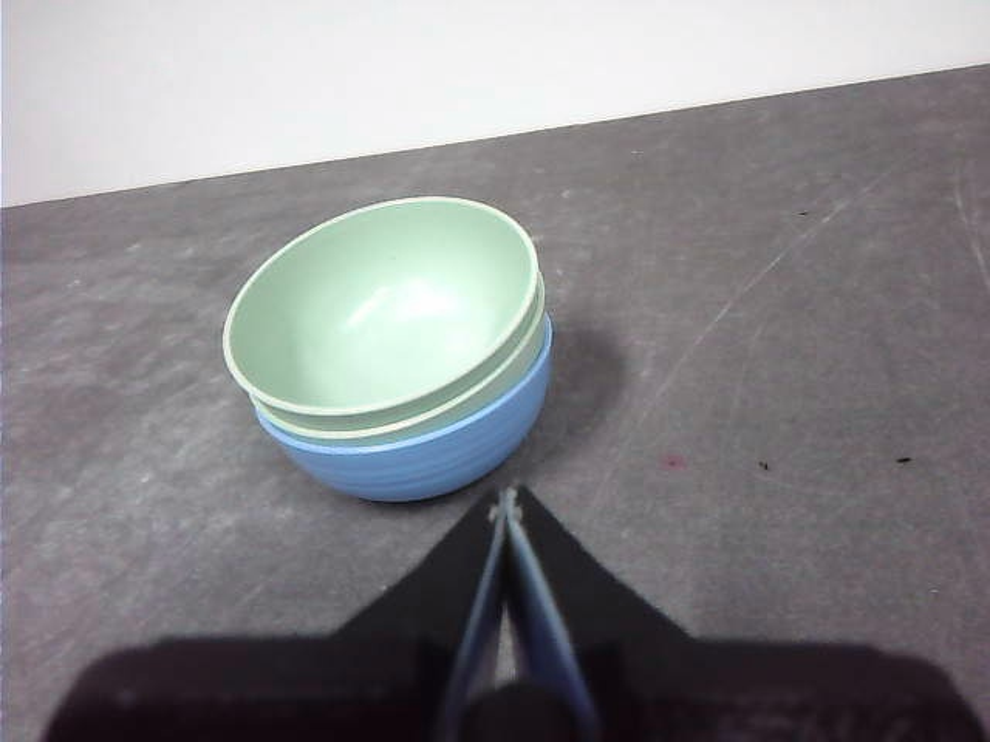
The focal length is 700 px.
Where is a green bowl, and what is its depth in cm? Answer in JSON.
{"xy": [390, 308], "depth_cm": 37.3}
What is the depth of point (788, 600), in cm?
24.1
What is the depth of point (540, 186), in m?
0.605
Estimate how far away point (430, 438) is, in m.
0.263
